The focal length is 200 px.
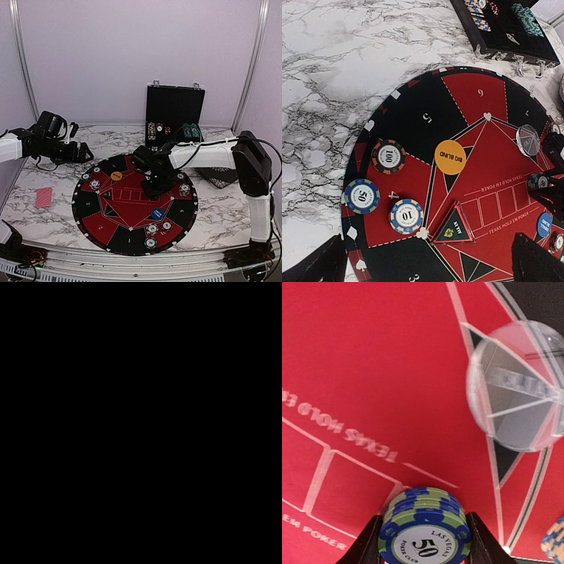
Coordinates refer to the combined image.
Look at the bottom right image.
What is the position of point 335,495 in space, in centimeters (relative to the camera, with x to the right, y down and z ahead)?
(-4.4, 3.6, 9.0)

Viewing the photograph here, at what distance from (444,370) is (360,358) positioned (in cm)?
3.5

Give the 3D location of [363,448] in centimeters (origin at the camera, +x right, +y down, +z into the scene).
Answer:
(-2.6, 1.1, 8.7)

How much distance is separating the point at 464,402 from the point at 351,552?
76mm

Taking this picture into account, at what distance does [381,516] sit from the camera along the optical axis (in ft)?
0.290

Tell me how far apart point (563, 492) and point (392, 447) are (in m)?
0.114

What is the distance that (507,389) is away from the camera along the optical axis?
83 millimetres

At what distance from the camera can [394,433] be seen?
0.086 metres

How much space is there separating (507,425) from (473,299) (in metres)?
0.059

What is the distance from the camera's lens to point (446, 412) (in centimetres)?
8.7

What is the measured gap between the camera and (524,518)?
107mm

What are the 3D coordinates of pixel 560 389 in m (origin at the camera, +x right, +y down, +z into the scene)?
(0.069, -0.017, 0.085)

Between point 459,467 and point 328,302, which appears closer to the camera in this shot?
point 328,302

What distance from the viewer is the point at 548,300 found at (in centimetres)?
7.9

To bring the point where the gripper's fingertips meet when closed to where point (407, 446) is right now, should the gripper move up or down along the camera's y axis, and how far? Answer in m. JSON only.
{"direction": "up", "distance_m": 0.041}

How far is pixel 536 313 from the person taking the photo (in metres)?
0.081

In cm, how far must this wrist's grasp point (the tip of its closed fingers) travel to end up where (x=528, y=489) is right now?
6.2

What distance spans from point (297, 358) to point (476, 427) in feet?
0.283

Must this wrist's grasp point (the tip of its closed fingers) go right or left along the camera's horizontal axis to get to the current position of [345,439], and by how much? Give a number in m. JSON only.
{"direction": "left", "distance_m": 0.034}

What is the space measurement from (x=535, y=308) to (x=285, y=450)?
14.2cm

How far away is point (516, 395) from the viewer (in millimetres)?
84

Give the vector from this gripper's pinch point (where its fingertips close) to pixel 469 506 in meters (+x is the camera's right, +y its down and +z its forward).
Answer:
(0.024, -0.007, 0.005)

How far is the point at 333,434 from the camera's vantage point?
0.084m

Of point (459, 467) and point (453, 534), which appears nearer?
point (453, 534)
